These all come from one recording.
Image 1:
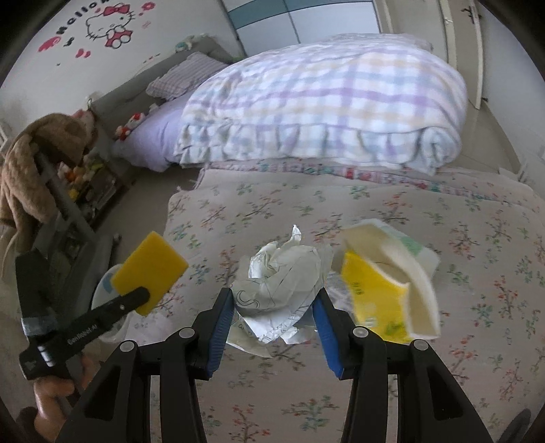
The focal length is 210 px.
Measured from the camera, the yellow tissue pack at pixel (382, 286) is 17.4 cm away.
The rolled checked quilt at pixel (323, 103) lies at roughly 25.7 cm from the camera.
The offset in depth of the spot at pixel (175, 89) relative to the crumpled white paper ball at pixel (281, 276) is 105.5 cm.
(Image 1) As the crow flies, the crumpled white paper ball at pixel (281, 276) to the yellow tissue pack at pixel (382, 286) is 11.8 cm.
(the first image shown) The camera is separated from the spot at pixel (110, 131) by 106.4 cm.
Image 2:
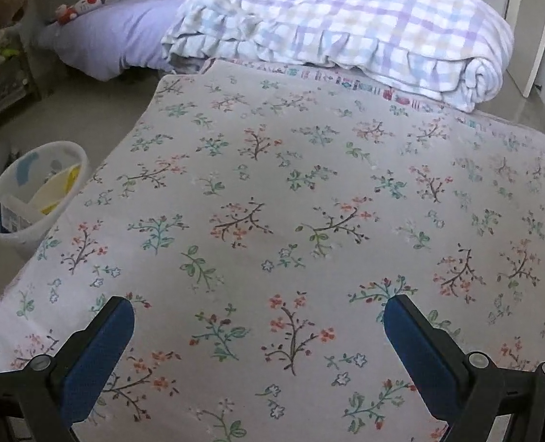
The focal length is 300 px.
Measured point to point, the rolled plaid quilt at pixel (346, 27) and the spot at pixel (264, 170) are 28.5 cm apart.
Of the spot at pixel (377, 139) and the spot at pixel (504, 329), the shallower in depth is the spot at pixel (504, 329).
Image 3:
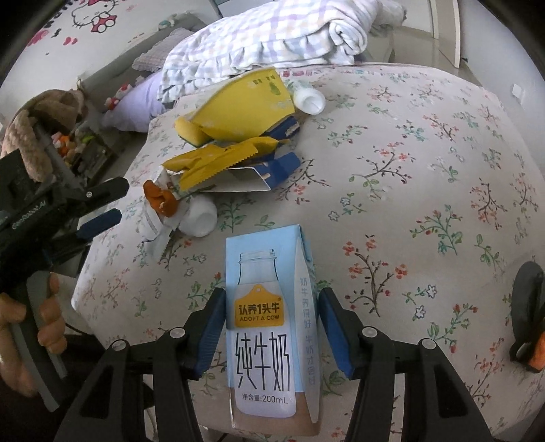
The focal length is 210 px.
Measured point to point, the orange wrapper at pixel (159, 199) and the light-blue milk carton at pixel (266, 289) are 15.2 cm apart.
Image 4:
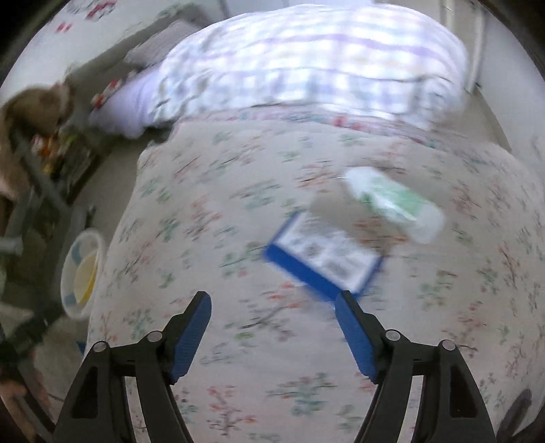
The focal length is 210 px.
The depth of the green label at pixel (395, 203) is 16.1 cm.
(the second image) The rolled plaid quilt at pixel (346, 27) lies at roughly 38.1 cm from the camera.
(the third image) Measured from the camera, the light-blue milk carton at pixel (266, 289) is 10.0 cm away.
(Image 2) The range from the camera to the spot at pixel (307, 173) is 30.0 cm.
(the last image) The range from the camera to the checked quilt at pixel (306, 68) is 21.1 cm.
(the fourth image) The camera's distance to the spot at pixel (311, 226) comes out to 18.3 cm.
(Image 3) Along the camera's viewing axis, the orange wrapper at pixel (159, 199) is 18.4 cm out.
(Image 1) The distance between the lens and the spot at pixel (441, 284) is 18.5 cm.
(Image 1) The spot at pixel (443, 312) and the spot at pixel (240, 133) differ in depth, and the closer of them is the spot at pixel (443, 312).
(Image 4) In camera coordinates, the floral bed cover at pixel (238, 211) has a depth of 23.5 cm.
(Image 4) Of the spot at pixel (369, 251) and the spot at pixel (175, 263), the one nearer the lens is the spot at pixel (369, 251).
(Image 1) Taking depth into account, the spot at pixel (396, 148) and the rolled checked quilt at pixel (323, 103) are 12.4 cm apart.
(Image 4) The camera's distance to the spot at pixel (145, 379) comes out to 4.7 cm.
